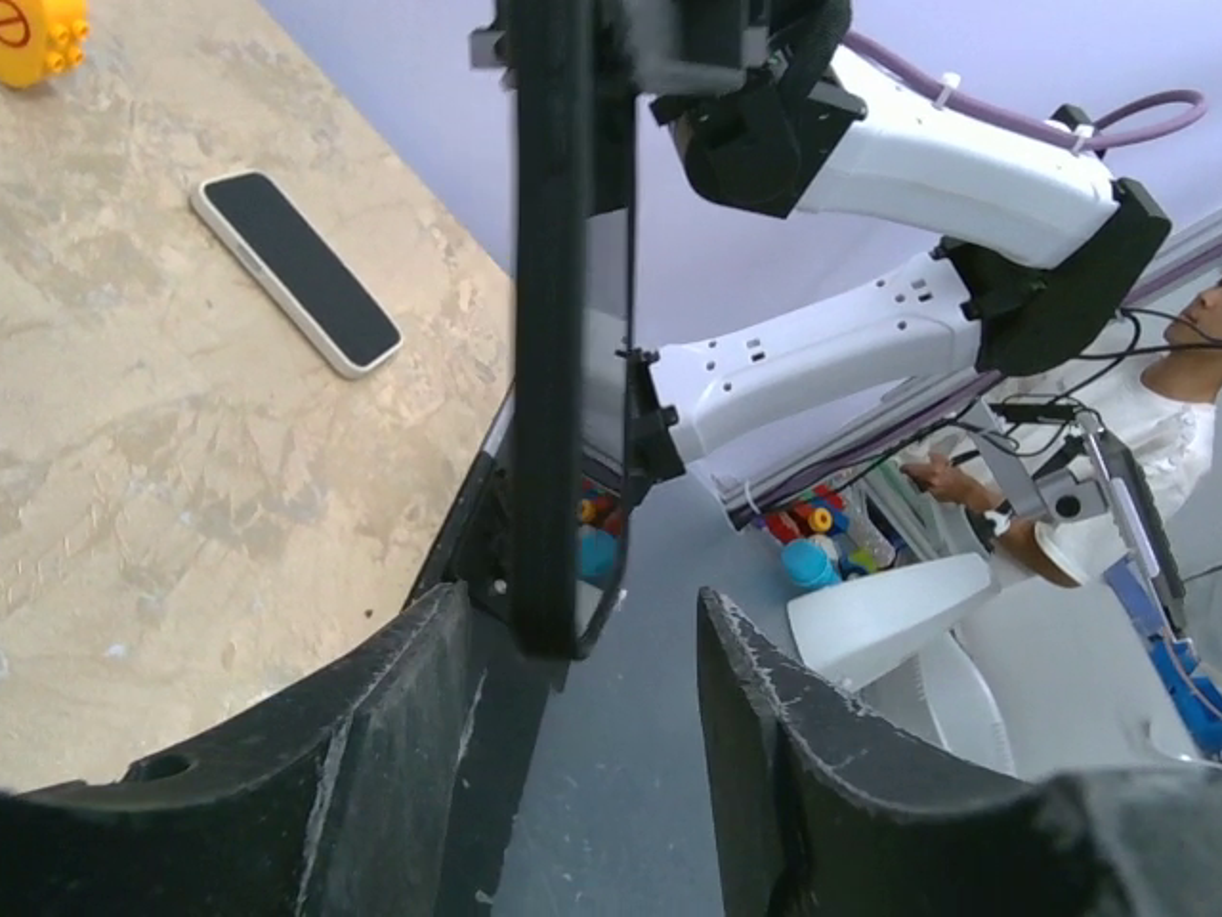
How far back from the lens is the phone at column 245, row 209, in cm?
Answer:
52.1 centimeters
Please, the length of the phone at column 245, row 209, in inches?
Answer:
6.0 inches
